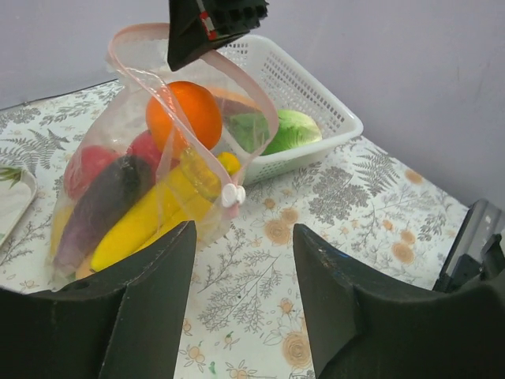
After a horizontal flip of this photo, the yellow banana at (143, 225) would be on which side of the gripper: left or right?
A) left
B) right
-> B
Would cropping away the left half of the photo leave the purple eggplant at (103, 207) in it?
A) yes
B) no
-> B
From the camera's view, is it untrue that the white slider at (230, 195) is not to the right of the purple eggplant at (103, 207)?
A) no
B) yes
-> B
Would a sideways shift to the camera's left take the gripper toward or away from the yellow banana at (143, 225)?
A) away from
B) toward
-> B
